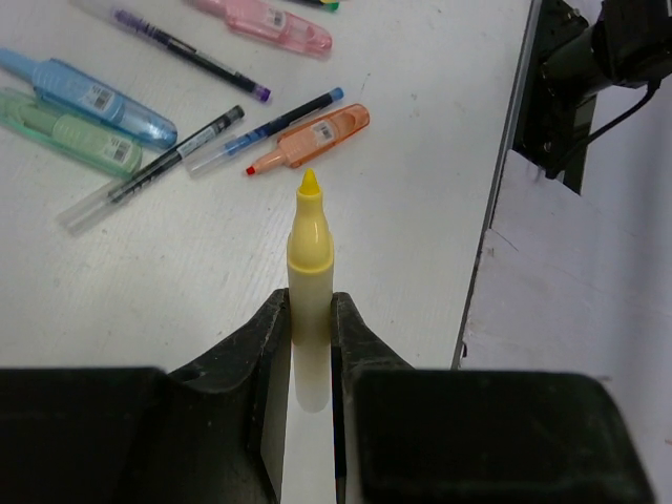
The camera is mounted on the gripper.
[request] Pick the nearer of pixel x=261, y=368 and pixel x=586, y=70.
[reply] pixel x=261, y=368
[request] How much larger is the depth of pixel x=550, y=259 than that of pixel x=103, y=26 (centimetres)? Round it.
[reply] 15 cm behind.
[request] When you look at this picture and think about how far things are from the camera, which would you say is nearer, pixel x=275, y=411 or pixel x=624, y=211?
[reply] Pixel x=275, y=411 is nearer.
[request] depth of pixel x=116, y=28
(in centimetres) Round it.
[reply] Pixel x=116, y=28 sits about 28 cm away.
[request] What's the length of the vector from pixel x=586, y=70 to pixel x=624, y=211 (centimetres)? Round it.
[reply] roughly 19 cm
